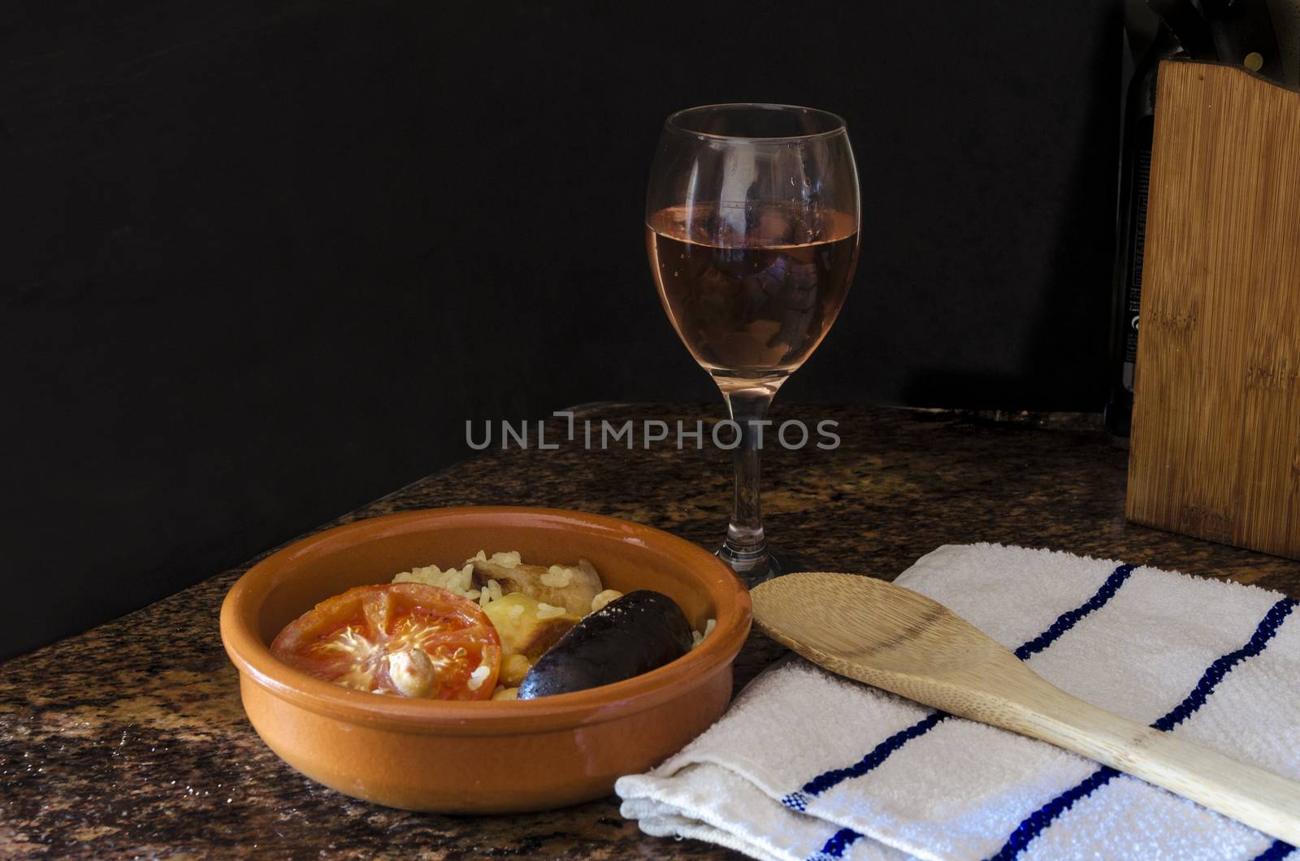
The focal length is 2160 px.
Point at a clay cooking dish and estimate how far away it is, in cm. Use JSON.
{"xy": [483, 730], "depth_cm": 66.2}
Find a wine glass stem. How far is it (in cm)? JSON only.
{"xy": [747, 479], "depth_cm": 85.9}
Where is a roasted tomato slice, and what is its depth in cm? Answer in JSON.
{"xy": [396, 642], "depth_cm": 72.6}
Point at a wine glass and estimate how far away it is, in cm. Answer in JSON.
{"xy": [751, 264], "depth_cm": 78.5}
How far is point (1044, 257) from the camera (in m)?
1.117
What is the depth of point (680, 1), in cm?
110.5
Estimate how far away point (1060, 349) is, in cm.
112.7
